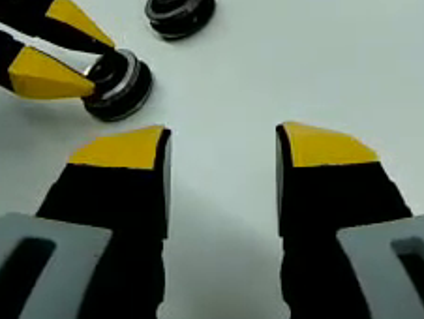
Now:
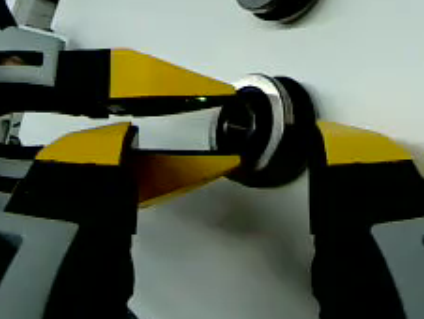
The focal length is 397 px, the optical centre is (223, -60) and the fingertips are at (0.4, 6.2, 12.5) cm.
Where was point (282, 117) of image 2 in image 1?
[128, 80]
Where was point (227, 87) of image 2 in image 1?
[111, 44]
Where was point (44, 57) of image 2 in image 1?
out of view
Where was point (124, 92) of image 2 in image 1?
[52, 15]
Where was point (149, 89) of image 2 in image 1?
[66, 19]
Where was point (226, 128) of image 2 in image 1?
[97, 69]
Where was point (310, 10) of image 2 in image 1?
[181, 38]
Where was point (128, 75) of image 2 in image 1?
[58, 7]
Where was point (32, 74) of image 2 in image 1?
out of view
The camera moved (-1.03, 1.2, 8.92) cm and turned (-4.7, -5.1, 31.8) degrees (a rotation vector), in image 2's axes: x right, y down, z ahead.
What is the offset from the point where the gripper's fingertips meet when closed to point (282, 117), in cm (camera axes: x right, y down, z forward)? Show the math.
In image 1: (128, 80)
Lens distortion: significant, but it mostly cancels in the depth
With the camera's turn undone = (128, 80) rotated by (4.7, 5.1, -31.8) degrees = (241, 63)
Shift in y = 63 - 117 = -54 px
Pixels from centre = 63 - (-60) = 123 px
Depth = (focal length * move down - pixels from centre * move ahead) / shift = (397 * 1.2 - 123 * 8.92) / (-54) = (476.4 - 1097.16) / (-54) = -620.76 / (-54) = 11.5 cm
Right of the camera: about 1.9 cm
Down from the camera: about 5.6 cm
Offset = (right, down, depth) - fingertips = (1.9, 5.6, 11.5) - (0.4, 6.2, 12.5) = (1.5, -0.6, -1.0) cm
Is that point where the fingertips would close? yes
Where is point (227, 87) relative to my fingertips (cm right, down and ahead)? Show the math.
In image 1: (111, 44)
Lens distortion: too large to triangulate
Estimated depth: about 13.9 cm
Right of the camera: about 0.2 cm
Down from the camera: about 5.4 cm
Offset = (right, down, depth) - fingertips = (0.2, 5.4, 13.9) - (0.4, 6.2, 12.5) = (-0.2, -0.8, 1.4) cm
Is that point where the fingertips would close? maybe
